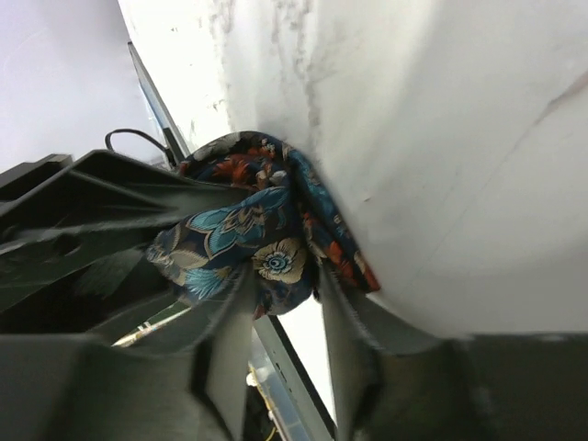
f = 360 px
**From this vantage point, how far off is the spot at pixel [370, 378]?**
About 6.5 centimeters from the camera.

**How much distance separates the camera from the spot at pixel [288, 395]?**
Depth: 40.9 centimeters.

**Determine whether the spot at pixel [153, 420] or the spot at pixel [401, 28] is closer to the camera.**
The nearer one is the spot at pixel [153, 420].

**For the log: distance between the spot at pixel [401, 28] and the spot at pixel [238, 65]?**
~11.2 centimeters

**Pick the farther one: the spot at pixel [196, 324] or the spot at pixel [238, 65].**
Probably the spot at pixel [238, 65].

